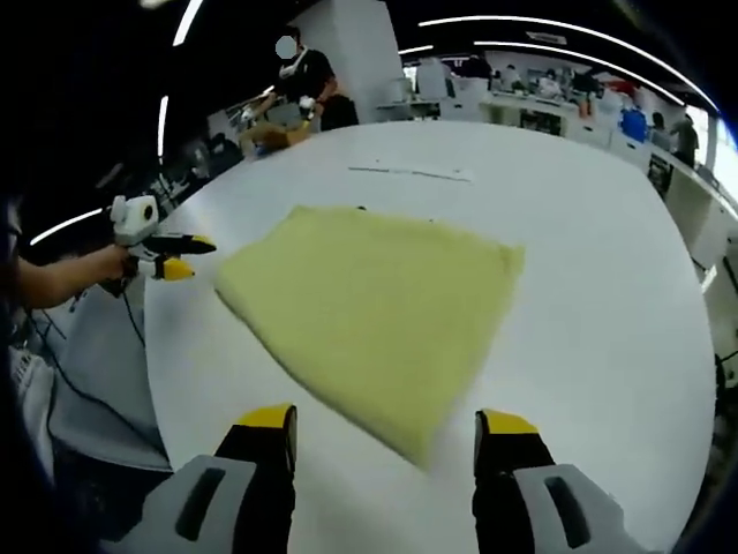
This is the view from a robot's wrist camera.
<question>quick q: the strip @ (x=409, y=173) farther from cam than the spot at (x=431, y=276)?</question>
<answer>yep</answer>
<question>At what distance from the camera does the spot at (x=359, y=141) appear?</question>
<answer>Looks like 734 mm.</answer>
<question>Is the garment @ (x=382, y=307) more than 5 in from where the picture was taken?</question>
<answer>yep</answer>
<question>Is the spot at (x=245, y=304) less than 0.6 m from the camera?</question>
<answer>yep</answer>
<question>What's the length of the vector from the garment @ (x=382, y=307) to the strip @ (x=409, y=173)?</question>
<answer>approx 329 mm</answer>
